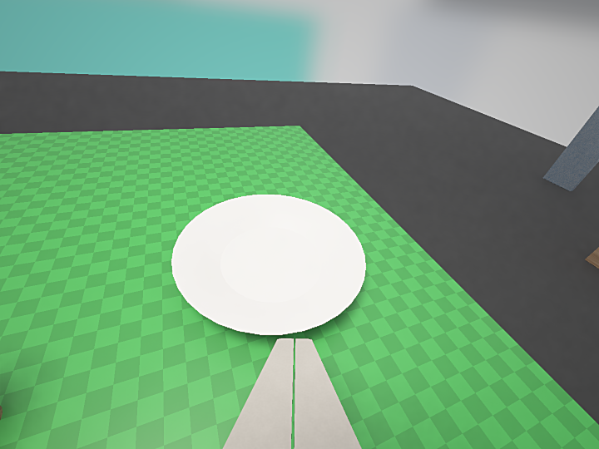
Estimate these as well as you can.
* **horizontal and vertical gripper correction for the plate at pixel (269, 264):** left: 0.023 m, up: 0.000 m
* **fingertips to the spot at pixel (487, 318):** 0.185 m
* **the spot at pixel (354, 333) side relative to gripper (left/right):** right
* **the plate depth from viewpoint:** 0.233 m
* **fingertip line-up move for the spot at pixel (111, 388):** left: 0.105 m, down: 0.044 m
